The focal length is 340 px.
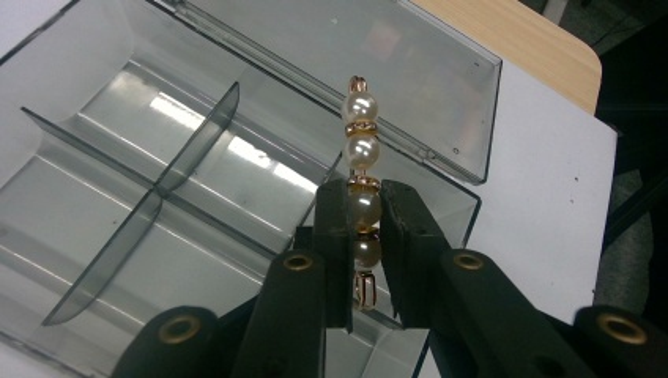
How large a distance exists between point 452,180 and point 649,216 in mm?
1315

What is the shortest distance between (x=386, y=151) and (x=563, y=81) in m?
0.219

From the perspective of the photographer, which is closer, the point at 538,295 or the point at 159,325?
the point at 159,325

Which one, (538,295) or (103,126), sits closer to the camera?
(103,126)

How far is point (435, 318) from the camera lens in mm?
74

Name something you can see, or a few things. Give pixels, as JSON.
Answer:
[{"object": "clear plastic compartment box", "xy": [166, 166]}]

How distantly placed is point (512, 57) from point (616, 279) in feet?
3.426

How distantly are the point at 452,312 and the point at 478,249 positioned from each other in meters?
0.141

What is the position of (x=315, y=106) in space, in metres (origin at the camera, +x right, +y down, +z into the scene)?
(-0.007, -0.035, 0.145)

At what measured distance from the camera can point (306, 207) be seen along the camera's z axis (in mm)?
173

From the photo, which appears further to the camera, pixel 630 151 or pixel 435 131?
pixel 630 151

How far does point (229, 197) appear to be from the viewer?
16.5cm

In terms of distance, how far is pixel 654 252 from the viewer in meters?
0.964

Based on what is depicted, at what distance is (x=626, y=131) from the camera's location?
911 mm

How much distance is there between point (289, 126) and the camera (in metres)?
0.178

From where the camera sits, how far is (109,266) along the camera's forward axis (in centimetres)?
13.7

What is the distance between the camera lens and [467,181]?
15.0cm

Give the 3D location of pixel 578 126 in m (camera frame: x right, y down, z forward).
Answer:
(0.170, -0.043, 0.235)
